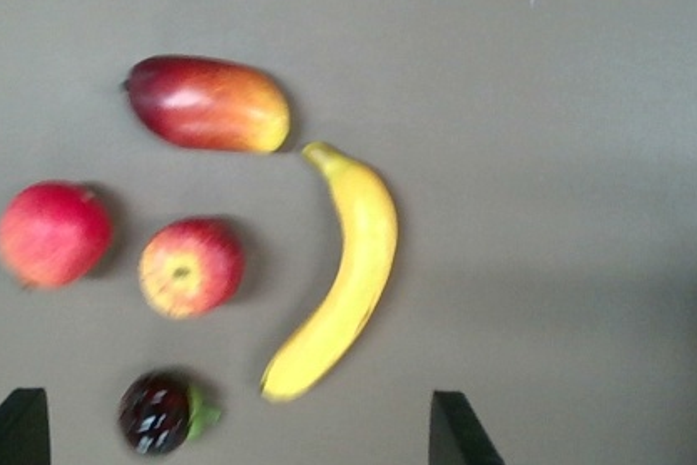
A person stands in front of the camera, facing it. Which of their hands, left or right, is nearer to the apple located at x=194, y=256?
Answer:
right
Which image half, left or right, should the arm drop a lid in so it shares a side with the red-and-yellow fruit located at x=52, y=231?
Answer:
left
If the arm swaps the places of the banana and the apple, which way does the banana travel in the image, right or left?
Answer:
left
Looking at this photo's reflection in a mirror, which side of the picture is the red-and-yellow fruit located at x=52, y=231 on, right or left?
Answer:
right
